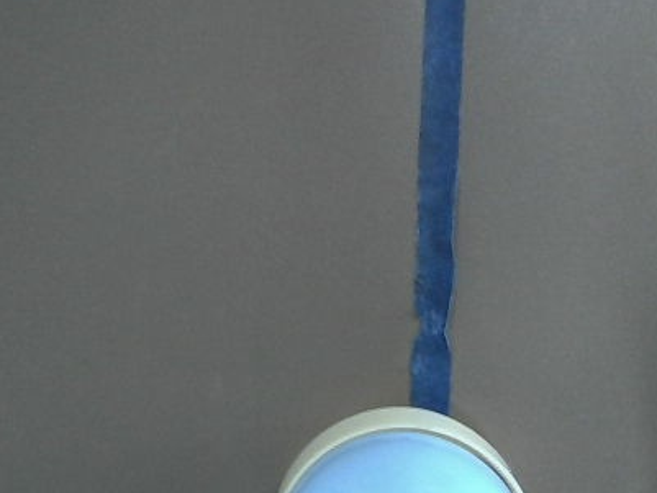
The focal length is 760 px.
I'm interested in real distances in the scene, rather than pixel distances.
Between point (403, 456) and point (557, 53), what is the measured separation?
0.348ft

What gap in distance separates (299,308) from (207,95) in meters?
0.06

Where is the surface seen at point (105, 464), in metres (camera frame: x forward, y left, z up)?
(0.197, 0.057, -0.055)

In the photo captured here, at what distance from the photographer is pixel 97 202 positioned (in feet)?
0.64

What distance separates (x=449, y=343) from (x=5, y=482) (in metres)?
0.12

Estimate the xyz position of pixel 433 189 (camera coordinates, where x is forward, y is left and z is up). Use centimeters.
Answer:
(19.2, -2.7, 1.5)

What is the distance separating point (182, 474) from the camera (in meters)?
0.20

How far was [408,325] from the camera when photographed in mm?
193

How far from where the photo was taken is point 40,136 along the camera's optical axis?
19.5 centimetres

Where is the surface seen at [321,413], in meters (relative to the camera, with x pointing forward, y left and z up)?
(0.194, 0.002, -0.042)

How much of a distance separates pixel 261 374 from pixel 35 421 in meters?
0.06

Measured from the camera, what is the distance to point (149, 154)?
19.5cm

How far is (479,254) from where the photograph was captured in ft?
0.63

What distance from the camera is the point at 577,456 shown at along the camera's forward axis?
0.632 ft

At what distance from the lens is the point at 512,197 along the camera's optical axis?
19.2 centimetres

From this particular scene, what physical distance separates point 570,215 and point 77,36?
5.31 inches

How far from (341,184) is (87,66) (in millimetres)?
73

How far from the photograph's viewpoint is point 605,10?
190mm
